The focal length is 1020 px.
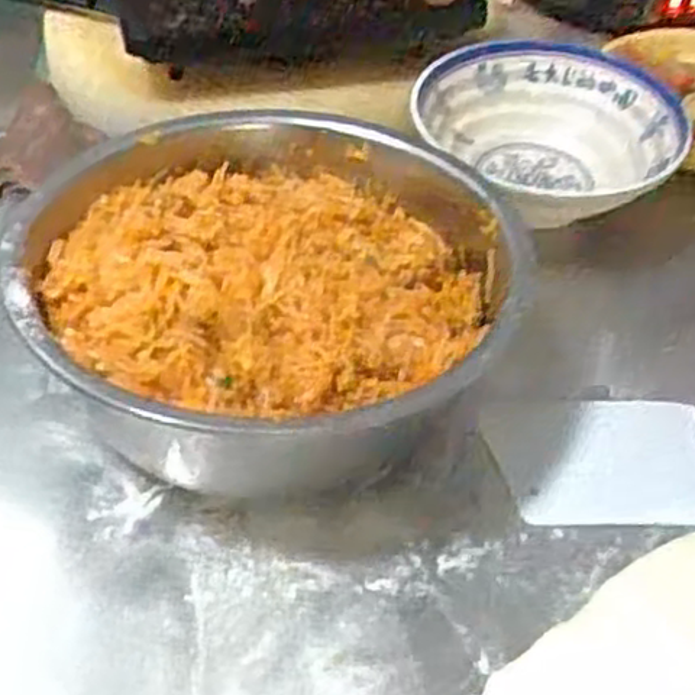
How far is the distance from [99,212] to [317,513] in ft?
0.771

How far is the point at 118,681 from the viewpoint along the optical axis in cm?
48.5

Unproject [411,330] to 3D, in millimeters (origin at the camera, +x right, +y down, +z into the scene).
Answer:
(37, -10, 586)

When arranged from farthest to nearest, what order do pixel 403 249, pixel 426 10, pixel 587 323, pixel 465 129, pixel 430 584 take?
pixel 426 10
pixel 465 129
pixel 587 323
pixel 403 249
pixel 430 584

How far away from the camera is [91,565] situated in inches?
20.95

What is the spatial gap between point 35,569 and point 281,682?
5.88 inches

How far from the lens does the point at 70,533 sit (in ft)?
1.800

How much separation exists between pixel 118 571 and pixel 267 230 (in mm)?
212

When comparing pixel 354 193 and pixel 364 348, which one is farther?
pixel 354 193

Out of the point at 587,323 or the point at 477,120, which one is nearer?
the point at 587,323

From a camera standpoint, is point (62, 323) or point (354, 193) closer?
point (62, 323)

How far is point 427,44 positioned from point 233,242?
0.410 m

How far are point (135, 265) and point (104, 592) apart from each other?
0.177 metres

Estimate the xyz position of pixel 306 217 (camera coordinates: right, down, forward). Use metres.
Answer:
(-0.026, -0.081, 0.634)

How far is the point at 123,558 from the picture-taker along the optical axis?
21.07 inches

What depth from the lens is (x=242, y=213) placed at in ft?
1.981

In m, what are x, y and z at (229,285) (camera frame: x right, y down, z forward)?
(-0.065, -0.034, 0.556)

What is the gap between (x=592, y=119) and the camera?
826 mm

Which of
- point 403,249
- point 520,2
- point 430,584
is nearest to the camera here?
point 430,584

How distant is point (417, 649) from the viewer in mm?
507

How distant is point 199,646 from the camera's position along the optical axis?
0.497 meters

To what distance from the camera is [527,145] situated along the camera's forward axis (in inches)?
32.57

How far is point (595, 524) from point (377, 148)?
283 mm
